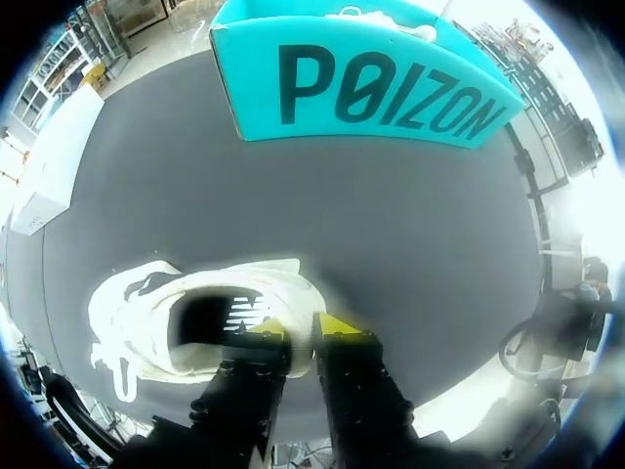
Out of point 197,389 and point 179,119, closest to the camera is point 197,389.
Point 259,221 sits 215 mm from the camera.
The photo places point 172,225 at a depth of 207 mm.
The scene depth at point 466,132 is 214 mm.
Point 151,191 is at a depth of 211 mm.
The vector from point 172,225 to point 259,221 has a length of 108 mm.
